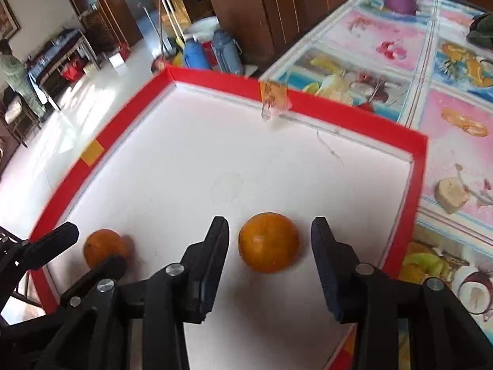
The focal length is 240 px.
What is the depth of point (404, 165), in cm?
15.8
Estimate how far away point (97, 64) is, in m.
2.645
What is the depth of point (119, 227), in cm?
16.4
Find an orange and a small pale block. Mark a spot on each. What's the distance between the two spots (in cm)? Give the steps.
Orange: pixel (269, 237), depth ≈ 11.6 cm
Small pale block: pixel (451, 195), depth ≈ 13.2 cm
Gap across the image ≈ 12.6 cm
Depth gap = 13.2 - 11.6 = 1.6 cm
Distance = √(gap across the image² + depth gap²) = √(12.6² + 1.6²) = 12.7 cm
